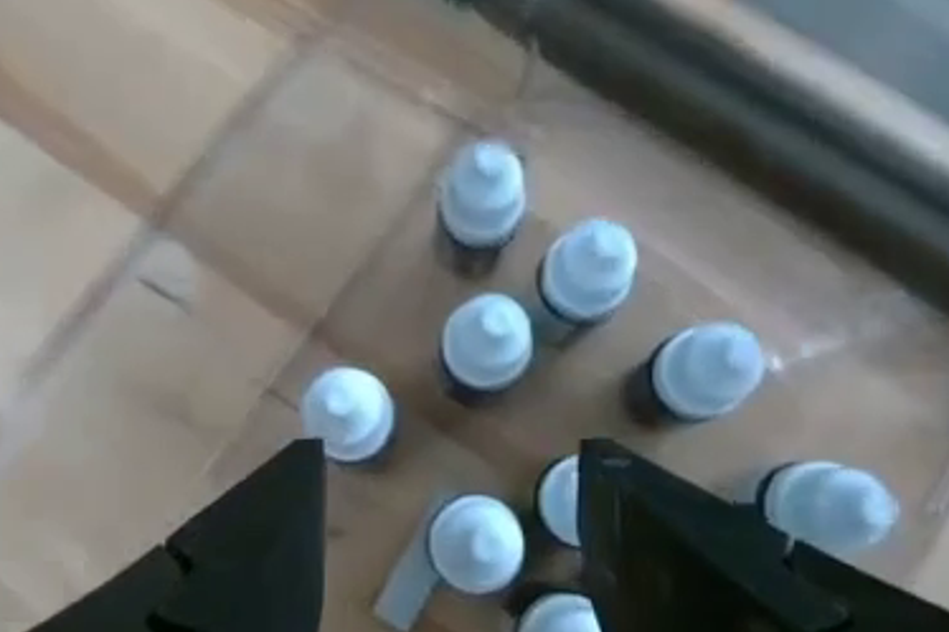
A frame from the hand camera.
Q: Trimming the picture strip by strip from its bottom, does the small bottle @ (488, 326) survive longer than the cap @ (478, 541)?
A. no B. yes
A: B.
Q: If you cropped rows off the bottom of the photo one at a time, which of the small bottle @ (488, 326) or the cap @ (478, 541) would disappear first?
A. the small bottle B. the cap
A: B.
